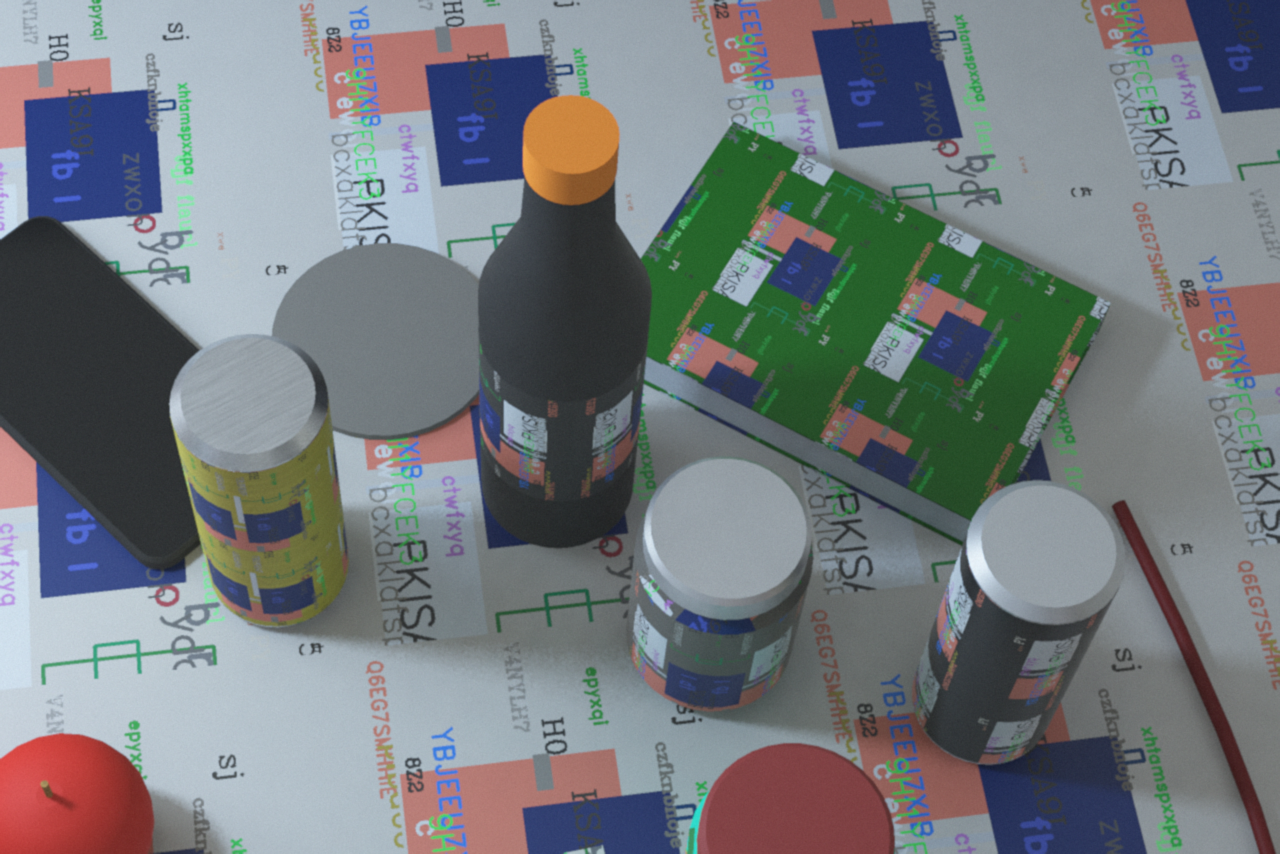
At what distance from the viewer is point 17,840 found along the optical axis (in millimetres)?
827

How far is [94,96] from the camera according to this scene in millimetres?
1042

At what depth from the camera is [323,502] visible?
0.861m

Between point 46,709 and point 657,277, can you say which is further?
point 657,277

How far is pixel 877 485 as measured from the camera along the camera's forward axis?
958mm

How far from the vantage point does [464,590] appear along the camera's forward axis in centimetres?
93.8

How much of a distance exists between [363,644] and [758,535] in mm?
170

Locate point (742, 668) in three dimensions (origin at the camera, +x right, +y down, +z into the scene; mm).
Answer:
(37, 87, 881)

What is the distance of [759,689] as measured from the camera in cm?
90.8

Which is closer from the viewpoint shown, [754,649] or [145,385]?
[754,649]

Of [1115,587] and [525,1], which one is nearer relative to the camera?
[1115,587]

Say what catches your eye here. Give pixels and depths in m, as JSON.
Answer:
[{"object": "jar", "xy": [718, 583], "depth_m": 0.839}, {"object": "coaster", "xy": [387, 337], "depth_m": 0.987}]

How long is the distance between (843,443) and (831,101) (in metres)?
0.183

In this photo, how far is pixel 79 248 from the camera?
0.995 m

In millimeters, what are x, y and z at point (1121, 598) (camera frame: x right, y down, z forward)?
(187, 67, 950)

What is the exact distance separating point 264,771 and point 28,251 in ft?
0.805

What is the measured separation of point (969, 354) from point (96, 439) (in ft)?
1.132

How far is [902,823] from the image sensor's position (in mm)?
901
